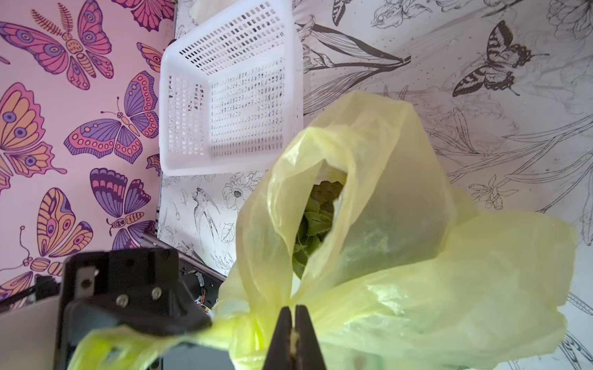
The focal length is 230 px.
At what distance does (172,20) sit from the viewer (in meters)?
0.76

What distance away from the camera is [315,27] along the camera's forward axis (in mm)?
431

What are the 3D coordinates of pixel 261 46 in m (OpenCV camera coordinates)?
(-0.071, -0.259, 0.470)

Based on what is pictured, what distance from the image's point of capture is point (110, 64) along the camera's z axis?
25.11 inches

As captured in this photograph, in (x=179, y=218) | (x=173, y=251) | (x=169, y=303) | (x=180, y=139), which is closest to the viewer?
(x=169, y=303)

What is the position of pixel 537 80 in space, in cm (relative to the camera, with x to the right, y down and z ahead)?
(27.8, -11.2, 27.5)

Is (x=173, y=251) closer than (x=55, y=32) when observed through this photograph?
Yes

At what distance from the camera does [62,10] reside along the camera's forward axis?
0.55 meters

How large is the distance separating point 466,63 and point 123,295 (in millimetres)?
429

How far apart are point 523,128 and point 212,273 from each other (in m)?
0.62

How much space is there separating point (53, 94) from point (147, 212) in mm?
372

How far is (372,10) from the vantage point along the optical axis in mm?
377

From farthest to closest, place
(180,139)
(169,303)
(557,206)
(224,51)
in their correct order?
1. (180,139)
2. (224,51)
3. (557,206)
4. (169,303)

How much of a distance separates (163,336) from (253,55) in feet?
1.65

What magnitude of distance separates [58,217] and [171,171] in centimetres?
37.7

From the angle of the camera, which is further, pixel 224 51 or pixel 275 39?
pixel 224 51

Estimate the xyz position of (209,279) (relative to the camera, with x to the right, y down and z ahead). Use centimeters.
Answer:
(-21.4, 21.6, 56.6)

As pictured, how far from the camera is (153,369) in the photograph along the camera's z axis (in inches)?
6.79

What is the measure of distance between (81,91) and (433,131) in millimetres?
805

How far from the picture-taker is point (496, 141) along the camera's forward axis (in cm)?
29.4

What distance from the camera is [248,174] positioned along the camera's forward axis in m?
0.52

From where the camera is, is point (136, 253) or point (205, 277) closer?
point (136, 253)

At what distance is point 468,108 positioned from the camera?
309mm
